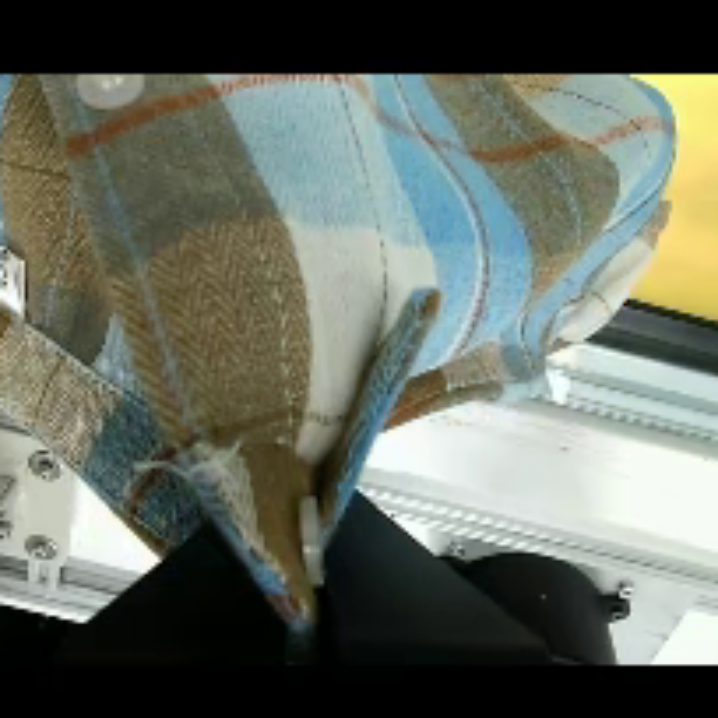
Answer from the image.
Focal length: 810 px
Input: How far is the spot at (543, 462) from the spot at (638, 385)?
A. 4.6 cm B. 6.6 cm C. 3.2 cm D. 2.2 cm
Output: B.
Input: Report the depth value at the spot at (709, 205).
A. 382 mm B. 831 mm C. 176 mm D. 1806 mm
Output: A.
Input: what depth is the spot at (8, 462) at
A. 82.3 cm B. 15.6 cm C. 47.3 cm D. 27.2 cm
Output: C.
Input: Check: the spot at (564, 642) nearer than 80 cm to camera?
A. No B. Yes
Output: B.
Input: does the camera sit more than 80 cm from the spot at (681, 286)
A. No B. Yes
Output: A.
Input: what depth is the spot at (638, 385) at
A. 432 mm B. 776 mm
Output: A.
